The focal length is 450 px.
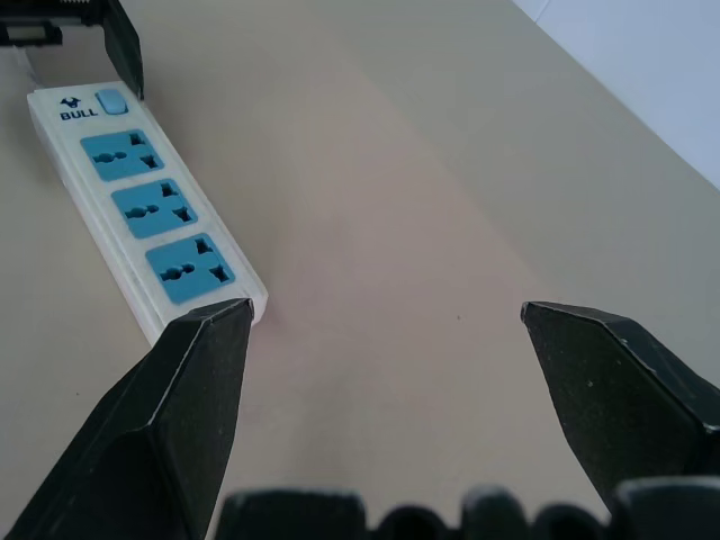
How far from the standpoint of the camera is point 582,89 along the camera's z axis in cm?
51.9

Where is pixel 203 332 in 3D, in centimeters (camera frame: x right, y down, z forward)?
(-2.5, 1.1, 7.4)

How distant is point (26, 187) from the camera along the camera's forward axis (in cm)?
25.1

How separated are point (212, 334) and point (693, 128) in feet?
1.95

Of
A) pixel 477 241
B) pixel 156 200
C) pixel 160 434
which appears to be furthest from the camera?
pixel 477 241

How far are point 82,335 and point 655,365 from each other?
233mm

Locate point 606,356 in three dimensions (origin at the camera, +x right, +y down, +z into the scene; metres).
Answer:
(0.042, 0.014, 0.073)

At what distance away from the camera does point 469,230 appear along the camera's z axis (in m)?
0.35

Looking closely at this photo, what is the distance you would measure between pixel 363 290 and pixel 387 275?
2.5 centimetres

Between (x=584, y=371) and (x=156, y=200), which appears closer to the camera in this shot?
(x=584, y=371)

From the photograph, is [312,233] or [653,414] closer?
[653,414]

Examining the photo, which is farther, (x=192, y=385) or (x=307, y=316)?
(x=307, y=316)

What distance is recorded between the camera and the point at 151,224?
223 mm

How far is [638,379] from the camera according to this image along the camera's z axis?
0.216 feet

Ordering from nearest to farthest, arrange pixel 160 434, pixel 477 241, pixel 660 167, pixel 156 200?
pixel 160 434
pixel 156 200
pixel 477 241
pixel 660 167

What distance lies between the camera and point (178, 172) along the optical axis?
247mm

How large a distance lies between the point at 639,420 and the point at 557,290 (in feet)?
1.00

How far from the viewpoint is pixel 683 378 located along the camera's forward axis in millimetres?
63

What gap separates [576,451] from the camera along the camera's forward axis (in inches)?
3.22

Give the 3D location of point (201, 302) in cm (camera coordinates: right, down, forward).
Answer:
(-7.1, 1.6, 20.9)

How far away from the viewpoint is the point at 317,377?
245 millimetres

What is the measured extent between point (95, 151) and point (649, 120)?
0.56 m

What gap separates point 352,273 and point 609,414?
226 mm
